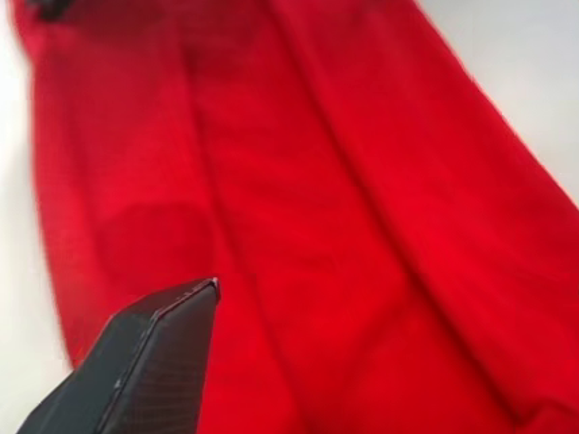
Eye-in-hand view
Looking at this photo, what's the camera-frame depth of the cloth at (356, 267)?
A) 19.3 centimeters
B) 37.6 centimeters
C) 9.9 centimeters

A)

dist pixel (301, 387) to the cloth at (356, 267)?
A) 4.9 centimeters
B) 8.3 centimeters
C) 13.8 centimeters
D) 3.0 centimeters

A)

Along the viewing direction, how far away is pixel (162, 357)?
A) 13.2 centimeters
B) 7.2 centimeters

B)

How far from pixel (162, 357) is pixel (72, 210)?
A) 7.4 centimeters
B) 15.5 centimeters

B)

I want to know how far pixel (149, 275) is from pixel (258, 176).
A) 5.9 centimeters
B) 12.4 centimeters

A)

